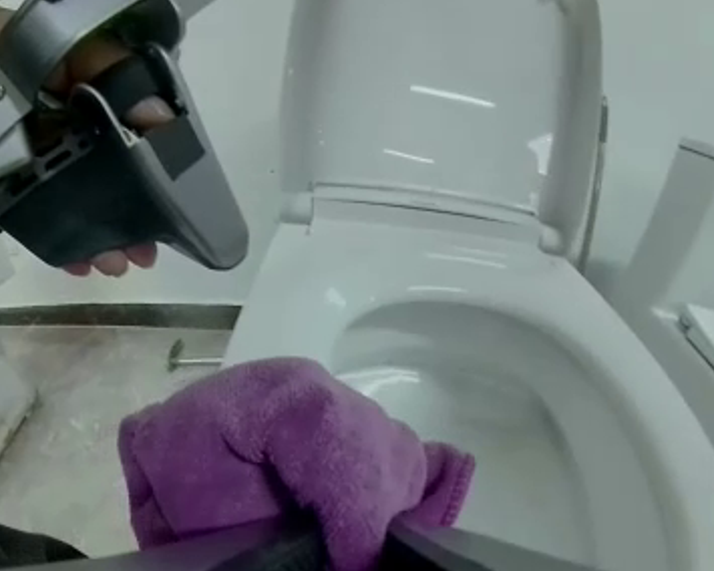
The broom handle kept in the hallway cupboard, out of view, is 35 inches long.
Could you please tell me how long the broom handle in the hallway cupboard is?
The broom handle is 35 inches long.
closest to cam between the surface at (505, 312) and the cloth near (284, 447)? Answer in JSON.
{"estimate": "cloth near (284, 447)"}
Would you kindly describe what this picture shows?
A gripper at the bottom of the view holds a purple cloth over an open white toilet, while a hand grips a dark grey device at the upper left.
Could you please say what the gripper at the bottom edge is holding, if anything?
The gripper is holding a purple cloth.
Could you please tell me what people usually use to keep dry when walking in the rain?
An umbrella or raincoat
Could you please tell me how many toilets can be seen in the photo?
One toilet
